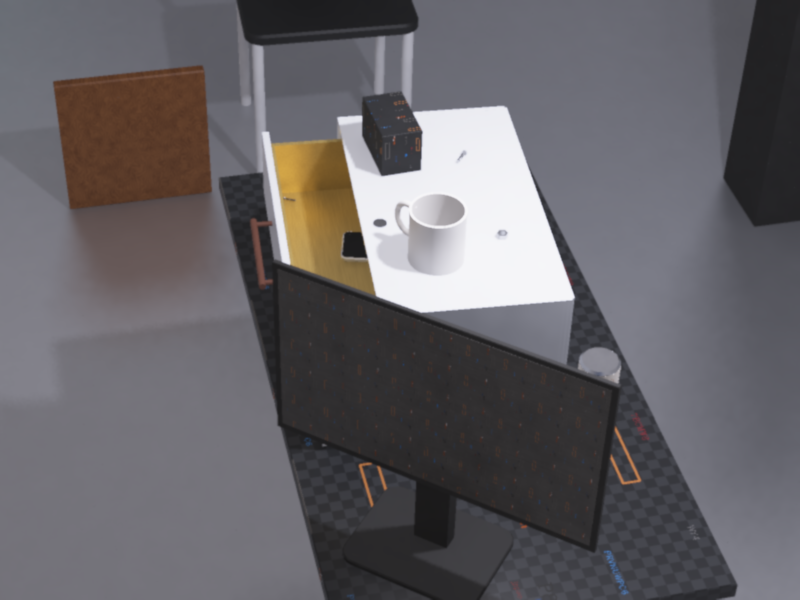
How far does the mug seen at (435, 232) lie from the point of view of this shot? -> 2.46 m from the camera.
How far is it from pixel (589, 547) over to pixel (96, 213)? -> Roughly 2.30 m.
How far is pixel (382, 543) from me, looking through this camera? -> I'd estimate 2.47 m.
